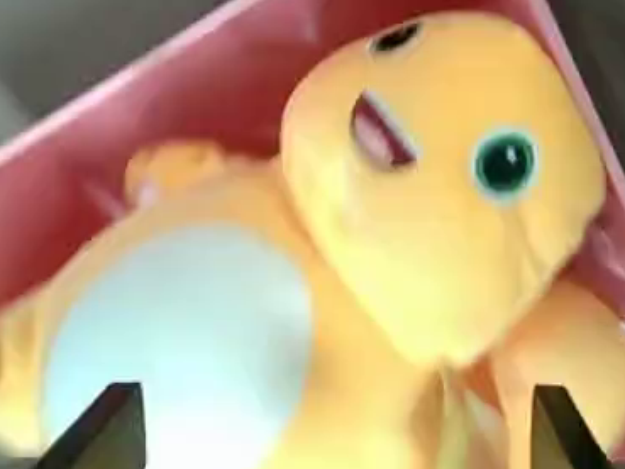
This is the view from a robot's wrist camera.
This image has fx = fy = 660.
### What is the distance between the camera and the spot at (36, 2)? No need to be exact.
Roughly 12in.

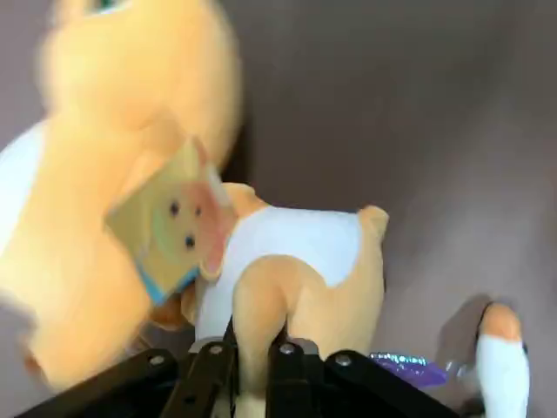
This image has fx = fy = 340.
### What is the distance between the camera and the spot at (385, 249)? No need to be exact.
Roughly 13in.

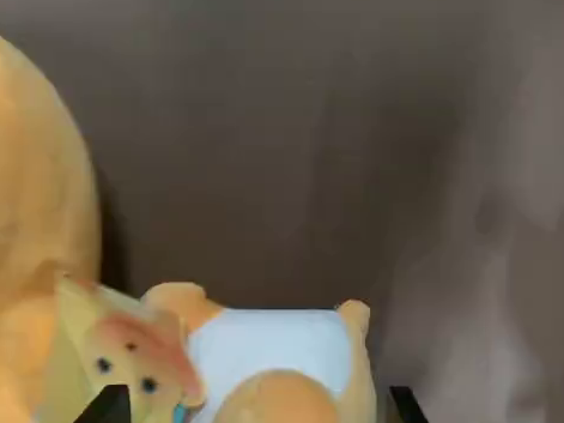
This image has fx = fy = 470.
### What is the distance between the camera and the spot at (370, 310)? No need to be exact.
Roughly 12in.

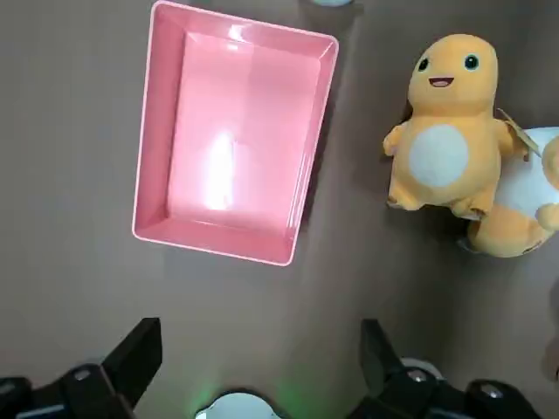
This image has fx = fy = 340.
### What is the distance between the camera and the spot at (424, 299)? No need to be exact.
Roughly 25in.

